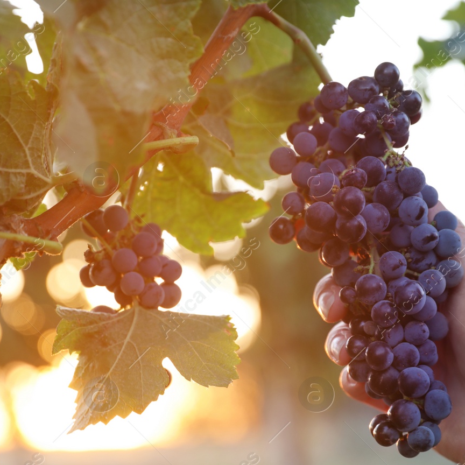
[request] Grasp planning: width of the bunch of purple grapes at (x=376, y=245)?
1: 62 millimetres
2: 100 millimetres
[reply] 2: 100 millimetres
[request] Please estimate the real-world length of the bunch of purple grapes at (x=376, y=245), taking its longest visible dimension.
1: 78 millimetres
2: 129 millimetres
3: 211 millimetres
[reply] 3: 211 millimetres
